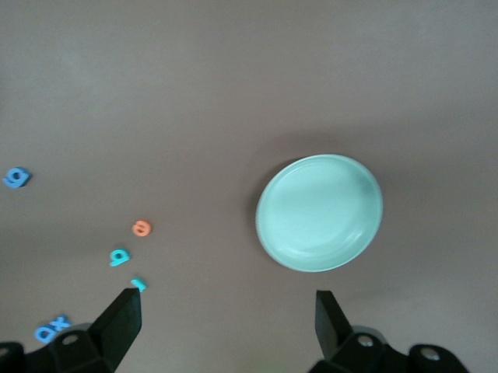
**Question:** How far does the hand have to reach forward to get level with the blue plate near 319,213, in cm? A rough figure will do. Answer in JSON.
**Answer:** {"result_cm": 33}

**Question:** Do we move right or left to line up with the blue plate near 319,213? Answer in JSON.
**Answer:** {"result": "right"}

